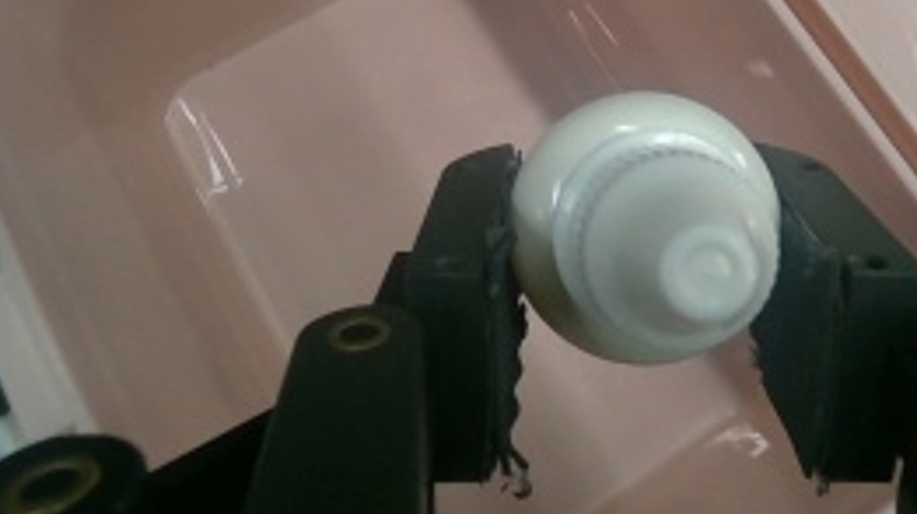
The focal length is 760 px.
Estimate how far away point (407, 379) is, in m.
0.063
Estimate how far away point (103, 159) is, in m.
0.210
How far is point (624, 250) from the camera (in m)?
0.079
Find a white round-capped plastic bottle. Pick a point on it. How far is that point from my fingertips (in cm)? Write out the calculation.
Where the fingertips would meet: at (625, 208), depth ≈ 11.2 cm
White round-capped plastic bottle: at (645, 197), depth ≈ 7.9 cm
Ahead = object depth - fingertip depth = 7.9 - 11.2 = -3.3 cm
Right of the fingertips ≈ 0.0 cm
Down from the fingertips ≈ -0.3 cm
Total distance = sqrt(ahead^2 + right^2 + down^2) = sqrt((-3.3)^2 + 0.0^2 + (-0.3)^2) = 3.3 cm
